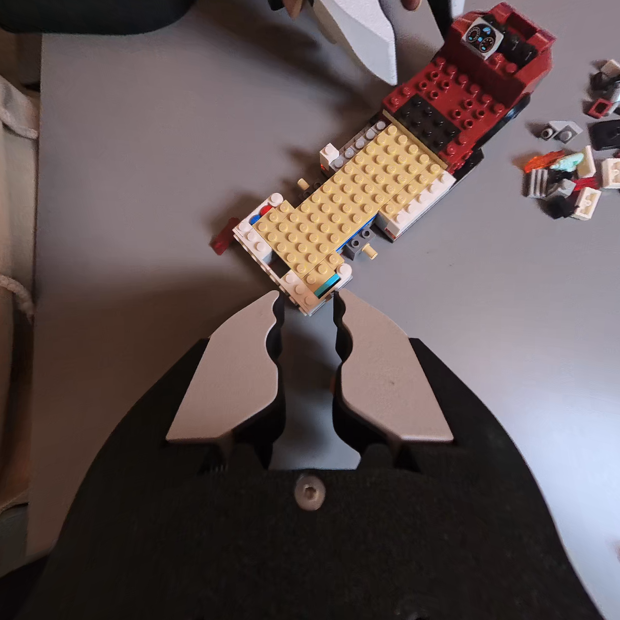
How much distance separates the camera from point (8, 360), in centimetres?
15.7 centimeters
Quick one: depth of point (429, 386), in centimetres?
7.6 centimeters
I'd like the distance from the camera to point (352, 410). Answer in centimetres.
6.9 centimeters
What's the range from the camera to point (261, 101), in centimetres?
17.6 centimeters
For this image, determine the depth of point (606, 218). Answer in centimetres.
14.7 centimeters
Tell me the distance between the camera and point (603, 377). Answer in centimetres.
13.8 centimeters
